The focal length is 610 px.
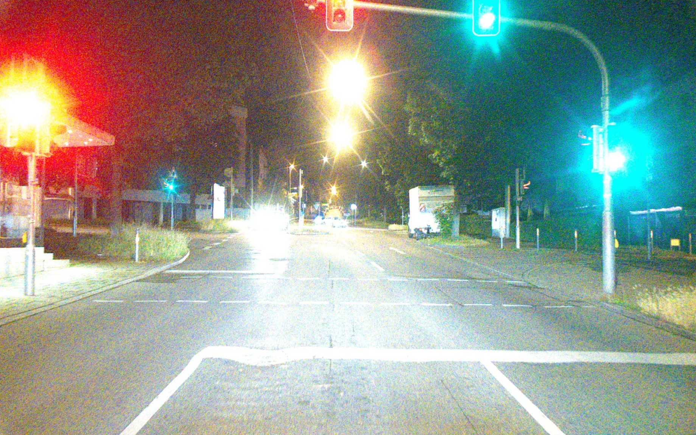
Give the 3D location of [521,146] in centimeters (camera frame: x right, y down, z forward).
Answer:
(847, -330, 2972)

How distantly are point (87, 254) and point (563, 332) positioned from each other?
15.6m

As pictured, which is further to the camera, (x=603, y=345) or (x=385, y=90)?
(x=385, y=90)

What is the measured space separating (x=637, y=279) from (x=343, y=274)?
6847mm

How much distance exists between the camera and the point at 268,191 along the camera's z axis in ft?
261

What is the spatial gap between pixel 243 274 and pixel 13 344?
819cm

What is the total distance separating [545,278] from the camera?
14.7m

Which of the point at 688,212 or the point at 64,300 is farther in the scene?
the point at 688,212

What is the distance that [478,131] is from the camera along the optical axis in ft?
113

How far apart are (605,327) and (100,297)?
846 centimetres

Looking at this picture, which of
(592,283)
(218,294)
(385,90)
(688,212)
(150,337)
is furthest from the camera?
(385,90)

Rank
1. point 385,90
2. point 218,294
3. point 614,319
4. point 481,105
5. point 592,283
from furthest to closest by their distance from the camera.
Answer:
point 385,90, point 481,105, point 592,283, point 218,294, point 614,319

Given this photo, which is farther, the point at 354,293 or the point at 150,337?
the point at 354,293

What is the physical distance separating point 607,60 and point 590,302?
470 cm

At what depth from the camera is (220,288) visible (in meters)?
12.3

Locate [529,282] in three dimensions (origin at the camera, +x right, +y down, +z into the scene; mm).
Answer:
(4253, 1445, 14306)

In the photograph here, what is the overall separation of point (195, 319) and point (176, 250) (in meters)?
9.87

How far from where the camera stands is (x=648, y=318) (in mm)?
9034

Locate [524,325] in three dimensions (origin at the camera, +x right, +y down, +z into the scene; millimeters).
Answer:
(2439, 1425, 8431)

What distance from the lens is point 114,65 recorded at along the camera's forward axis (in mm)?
17598

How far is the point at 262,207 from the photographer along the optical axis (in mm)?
73916

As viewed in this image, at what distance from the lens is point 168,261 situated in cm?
1703

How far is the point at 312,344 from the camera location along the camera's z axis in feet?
23.4
